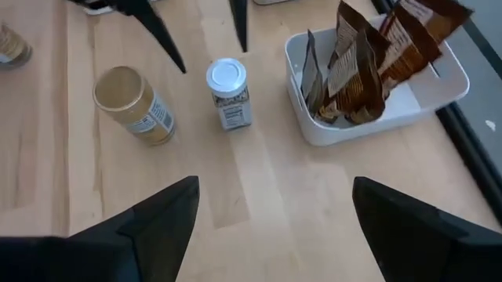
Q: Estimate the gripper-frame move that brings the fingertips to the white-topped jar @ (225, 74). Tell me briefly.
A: 4.0 centimeters to the left, 2.8 centimeters up and 19.1 centimeters forward from the fingertips.
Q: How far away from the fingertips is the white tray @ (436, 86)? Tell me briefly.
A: Something like 33.4 centimeters.
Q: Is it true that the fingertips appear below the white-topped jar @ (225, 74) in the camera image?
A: Yes.
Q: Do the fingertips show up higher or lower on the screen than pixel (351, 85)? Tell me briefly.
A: In the camera image, the fingertips appear lower than pixel (351, 85).
